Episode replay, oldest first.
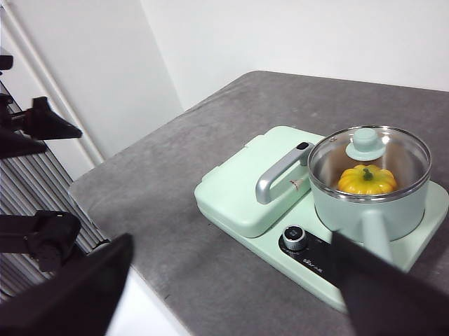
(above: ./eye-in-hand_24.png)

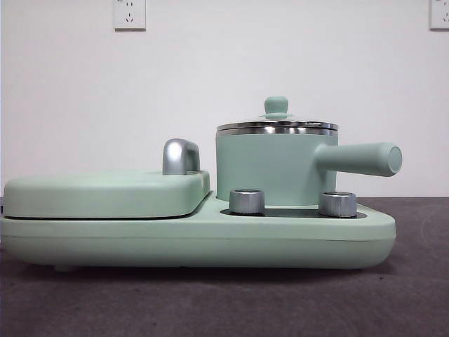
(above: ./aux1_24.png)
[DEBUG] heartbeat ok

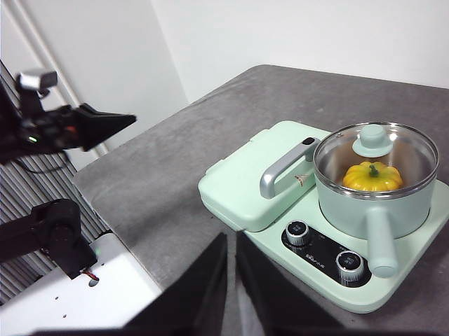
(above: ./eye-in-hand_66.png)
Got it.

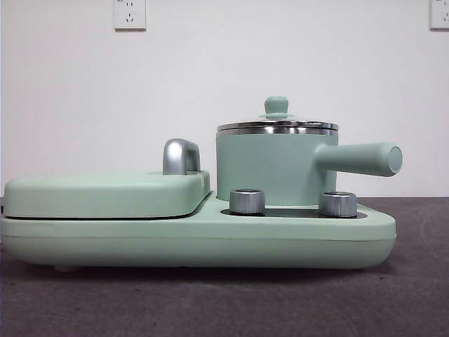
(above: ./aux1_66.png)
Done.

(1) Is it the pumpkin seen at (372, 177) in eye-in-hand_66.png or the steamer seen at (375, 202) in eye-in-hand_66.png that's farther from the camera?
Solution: The pumpkin is deeper.
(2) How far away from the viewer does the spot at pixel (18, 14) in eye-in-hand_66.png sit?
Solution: 1.222 m from the camera.
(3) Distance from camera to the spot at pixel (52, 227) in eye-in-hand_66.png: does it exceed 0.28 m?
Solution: yes
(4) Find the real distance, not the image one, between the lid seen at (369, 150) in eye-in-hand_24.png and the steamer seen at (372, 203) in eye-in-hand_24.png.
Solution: Around 0.074 m, point to point.
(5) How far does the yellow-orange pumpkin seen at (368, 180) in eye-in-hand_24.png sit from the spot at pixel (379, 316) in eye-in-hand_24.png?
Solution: Close to 0.406 m.
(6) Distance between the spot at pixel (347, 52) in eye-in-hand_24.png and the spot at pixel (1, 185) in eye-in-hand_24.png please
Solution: It's about 1.441 m.
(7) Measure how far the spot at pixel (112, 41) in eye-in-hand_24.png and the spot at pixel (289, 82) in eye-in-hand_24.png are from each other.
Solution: About 0.925 m apart.
